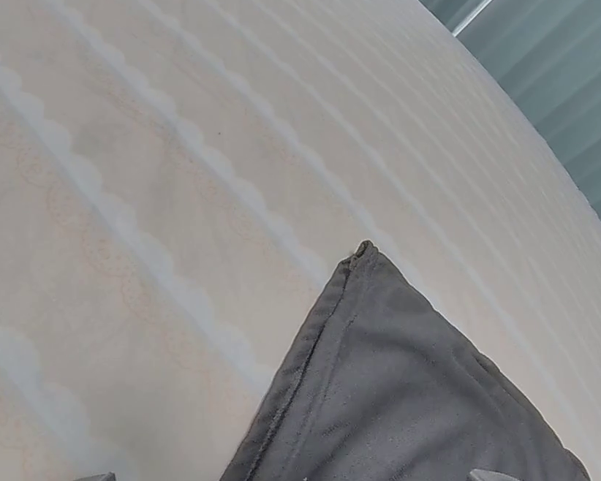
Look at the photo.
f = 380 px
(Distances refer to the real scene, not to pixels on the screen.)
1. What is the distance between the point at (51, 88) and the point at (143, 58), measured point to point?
7.6 centimeters
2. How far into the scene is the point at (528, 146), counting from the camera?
81.1 centimeters
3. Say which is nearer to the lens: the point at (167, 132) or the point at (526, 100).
the point at (167, 132)
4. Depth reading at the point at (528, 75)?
122.7 centimeters
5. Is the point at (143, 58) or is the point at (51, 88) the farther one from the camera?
the point at (143, 58)
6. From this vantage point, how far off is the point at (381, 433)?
18.3 centimeters
